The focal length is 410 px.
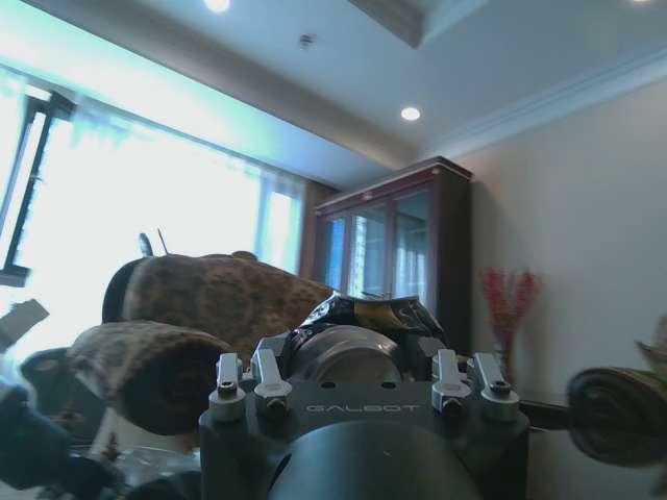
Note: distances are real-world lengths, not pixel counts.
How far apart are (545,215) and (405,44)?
4.488ft

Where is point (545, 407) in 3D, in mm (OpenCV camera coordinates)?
(838, 599, 1553)

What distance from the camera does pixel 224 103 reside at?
2.822m

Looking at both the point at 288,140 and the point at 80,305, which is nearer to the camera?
the point at 80,305

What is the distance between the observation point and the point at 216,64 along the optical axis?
266.3cm

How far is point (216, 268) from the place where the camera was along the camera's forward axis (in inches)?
60.93

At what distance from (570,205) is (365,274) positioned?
1510 mm

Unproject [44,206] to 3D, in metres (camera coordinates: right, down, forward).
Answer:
(-1.946, -0.317, 2.760)

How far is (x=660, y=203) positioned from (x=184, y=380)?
243.5cm

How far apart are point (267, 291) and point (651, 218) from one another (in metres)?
2.021

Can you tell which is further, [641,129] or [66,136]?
[66,136]

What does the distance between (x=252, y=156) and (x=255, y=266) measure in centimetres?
223.2

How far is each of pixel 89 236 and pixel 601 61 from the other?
11.576 ft

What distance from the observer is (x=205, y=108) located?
2.924m

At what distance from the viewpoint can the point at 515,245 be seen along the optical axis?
2.682 metres

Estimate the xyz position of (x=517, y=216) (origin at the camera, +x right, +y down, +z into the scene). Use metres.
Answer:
(1.268, -0.247, 2.712)

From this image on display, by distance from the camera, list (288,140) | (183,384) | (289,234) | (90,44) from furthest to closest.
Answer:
(289,234), (288,140), (90,44), (183,384)

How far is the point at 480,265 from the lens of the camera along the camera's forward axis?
2.856 meters

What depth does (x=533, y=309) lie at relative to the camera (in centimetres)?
249.7

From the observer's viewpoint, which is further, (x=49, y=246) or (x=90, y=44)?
(x=49, y=246)

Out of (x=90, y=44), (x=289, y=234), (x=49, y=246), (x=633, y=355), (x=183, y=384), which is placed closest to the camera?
(x=183, y=384)

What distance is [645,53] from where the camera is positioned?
7.427 ft

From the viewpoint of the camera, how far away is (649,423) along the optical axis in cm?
126.4
